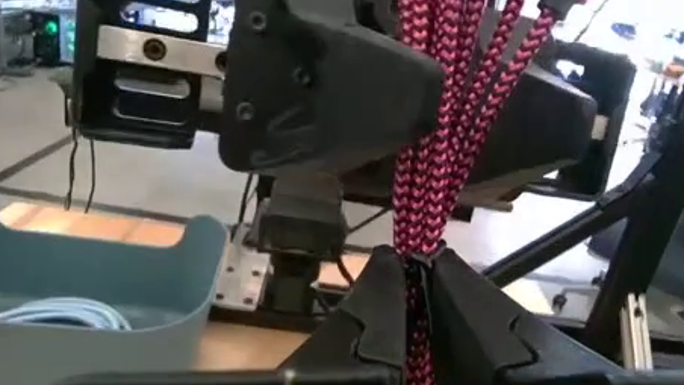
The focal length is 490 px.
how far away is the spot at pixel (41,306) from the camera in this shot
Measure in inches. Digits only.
18.8
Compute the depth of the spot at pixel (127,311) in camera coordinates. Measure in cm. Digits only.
50.5
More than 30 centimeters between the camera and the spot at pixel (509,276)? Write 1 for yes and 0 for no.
1
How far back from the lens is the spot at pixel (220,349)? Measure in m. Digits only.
0.498
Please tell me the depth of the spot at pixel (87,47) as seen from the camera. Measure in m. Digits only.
0.142
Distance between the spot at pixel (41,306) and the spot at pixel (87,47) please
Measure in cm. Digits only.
42.2
